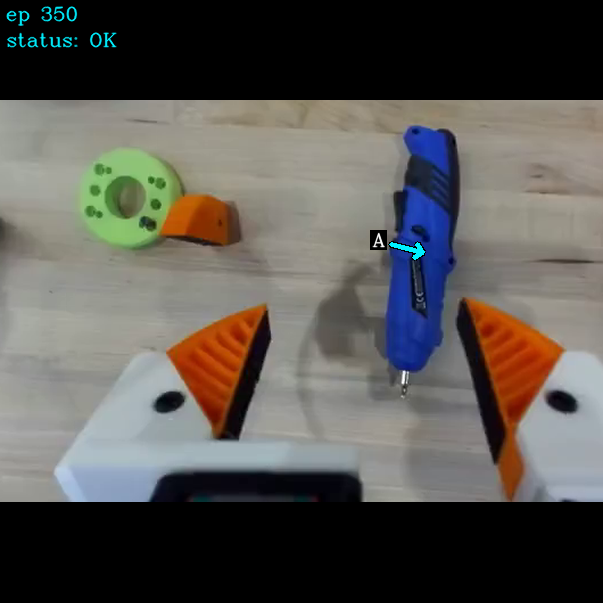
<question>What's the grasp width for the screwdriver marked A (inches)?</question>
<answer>2.2</answer>
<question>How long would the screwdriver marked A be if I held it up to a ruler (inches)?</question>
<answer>7.9</answer>
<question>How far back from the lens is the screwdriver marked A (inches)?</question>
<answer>13.3</answer>
